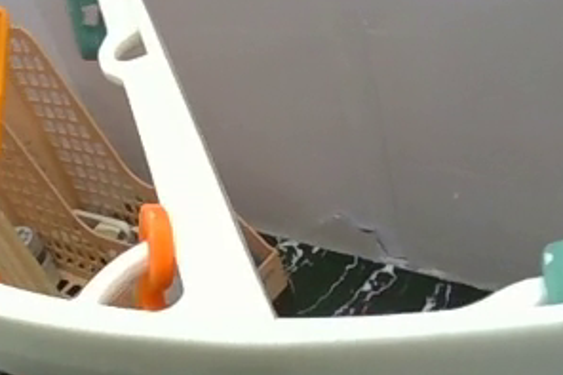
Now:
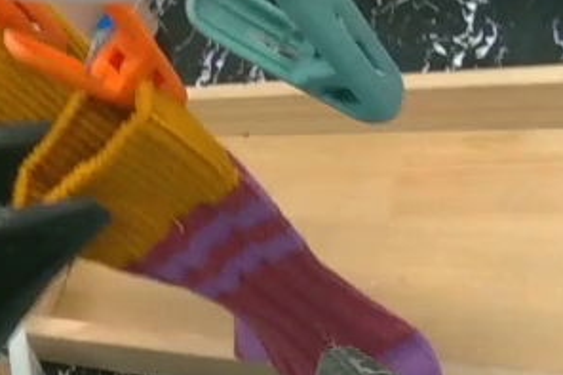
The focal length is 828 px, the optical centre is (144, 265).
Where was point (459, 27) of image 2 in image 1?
out of view
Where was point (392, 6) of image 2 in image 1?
hidden
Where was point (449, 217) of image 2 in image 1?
out of view
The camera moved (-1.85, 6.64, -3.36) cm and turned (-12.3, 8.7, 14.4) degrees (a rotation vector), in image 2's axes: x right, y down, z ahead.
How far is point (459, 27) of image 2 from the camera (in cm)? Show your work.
Same point in image 1: out of view, so can't triangulate
Depth by eye ≈ 66.6 cm
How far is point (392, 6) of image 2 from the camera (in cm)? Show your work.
Same point in image 1: hidden, so can't triangulate
Depth by eye ≈ 71.1 cm
